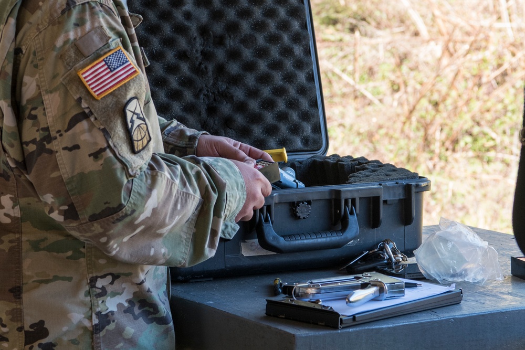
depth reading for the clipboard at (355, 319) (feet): 4.5
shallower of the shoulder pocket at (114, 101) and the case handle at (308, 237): shoulder pocket
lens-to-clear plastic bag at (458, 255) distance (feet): 5.4
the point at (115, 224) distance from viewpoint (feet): 4.2
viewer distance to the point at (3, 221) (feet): 4.5
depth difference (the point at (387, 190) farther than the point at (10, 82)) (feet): 1.5
